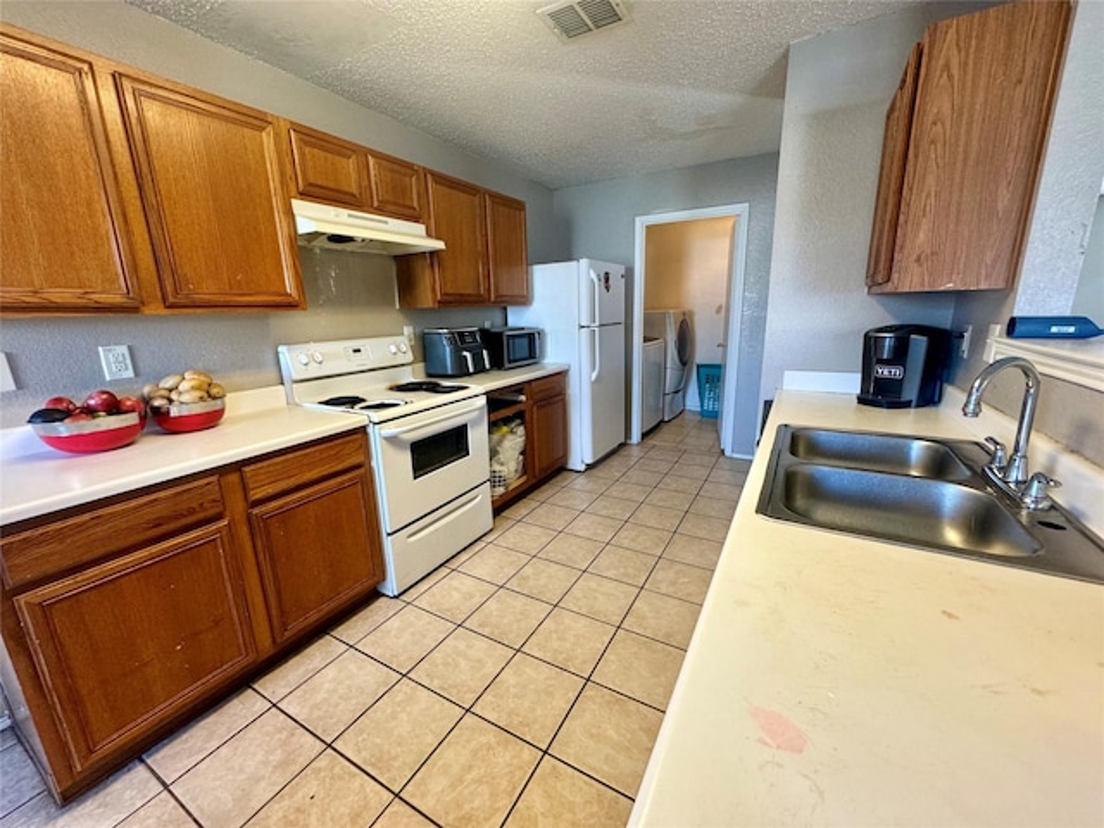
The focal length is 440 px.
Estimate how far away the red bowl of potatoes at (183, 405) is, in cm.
152.7
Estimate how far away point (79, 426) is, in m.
1.31
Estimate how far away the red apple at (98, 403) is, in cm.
135.9
